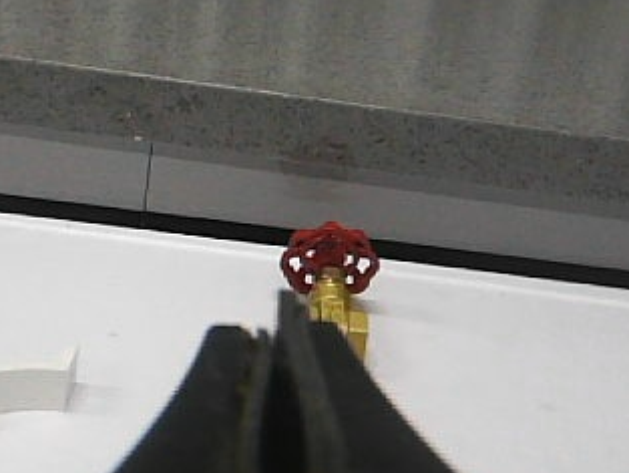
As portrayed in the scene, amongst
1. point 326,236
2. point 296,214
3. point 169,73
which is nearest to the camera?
point 326,236

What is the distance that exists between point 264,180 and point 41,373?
0.689ft

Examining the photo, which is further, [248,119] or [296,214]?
[296,214]

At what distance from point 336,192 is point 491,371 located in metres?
0.147

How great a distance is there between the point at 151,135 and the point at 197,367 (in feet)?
1.529

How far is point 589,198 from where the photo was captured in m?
0.577

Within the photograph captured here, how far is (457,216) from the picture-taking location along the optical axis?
604mm

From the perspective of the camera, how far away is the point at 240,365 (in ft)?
0.365

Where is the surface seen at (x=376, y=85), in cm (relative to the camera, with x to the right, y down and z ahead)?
(3.7, -9.0, 58.7)

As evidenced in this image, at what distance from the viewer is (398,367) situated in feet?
1.644

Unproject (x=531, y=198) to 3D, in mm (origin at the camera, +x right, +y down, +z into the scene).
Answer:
(128, -23, 592)

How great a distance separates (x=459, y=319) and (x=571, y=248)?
0.107m

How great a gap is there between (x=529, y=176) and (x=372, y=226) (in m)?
0.099

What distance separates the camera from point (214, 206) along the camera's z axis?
59.7 cm

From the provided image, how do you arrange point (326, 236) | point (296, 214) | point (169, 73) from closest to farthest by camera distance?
point (326, 236)
point (169, 73)
point (296, 214)

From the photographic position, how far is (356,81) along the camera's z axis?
58.9 cm

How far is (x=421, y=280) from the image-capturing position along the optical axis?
0.587 m

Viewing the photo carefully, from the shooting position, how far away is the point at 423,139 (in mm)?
564

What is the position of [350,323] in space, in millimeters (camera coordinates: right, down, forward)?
(17, 42, 485)

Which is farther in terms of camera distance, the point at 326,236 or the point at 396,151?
the point at 396,151

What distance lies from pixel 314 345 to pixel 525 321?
46.2 cm

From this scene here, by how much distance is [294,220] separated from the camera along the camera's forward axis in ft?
1.982
